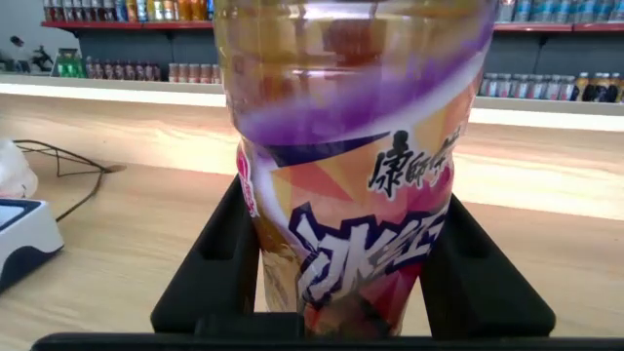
Input: How far away does the surface at x=604, y=201 sit from the point where this was shot, in centimeters? Round it. Tell me briefly.
Output: I'd estimate 46 cm.
Input: How much farther from the viewer is the surface at x=50, y=52 than the surface at x=428, y=150, in centimeters? Round it. Tell me briefly.
Output: Around 246 cm deeper.
Input: How much distance separates the camera from the surface at x=71, y=69, in centimeters? Round it. Tell me briefly.
Output: Depth: 180 cm.
